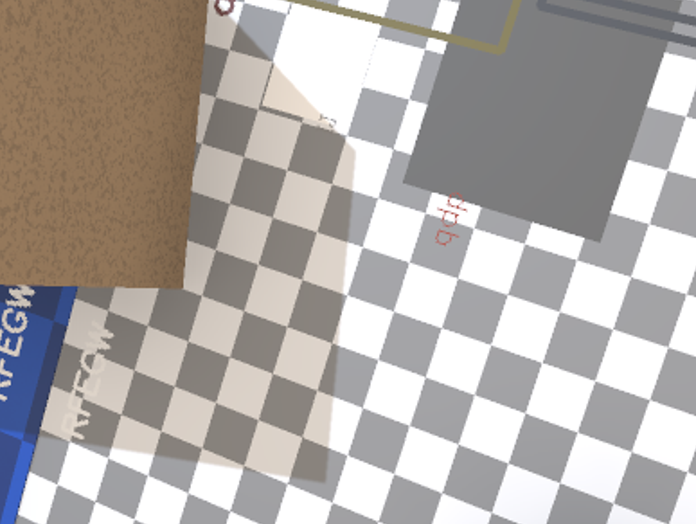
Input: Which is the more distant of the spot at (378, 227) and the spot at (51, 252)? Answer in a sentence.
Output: I think the spot at (378, 227).
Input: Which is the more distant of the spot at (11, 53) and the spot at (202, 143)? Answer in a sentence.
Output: I think the spot at (202, 143).
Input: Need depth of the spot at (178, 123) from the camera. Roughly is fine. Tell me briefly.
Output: Somewhere near 25 centimeters.
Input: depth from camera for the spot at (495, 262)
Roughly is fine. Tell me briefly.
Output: Around 24 centimeters.
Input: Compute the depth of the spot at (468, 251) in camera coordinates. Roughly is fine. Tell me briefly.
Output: 24 centimeters or so.
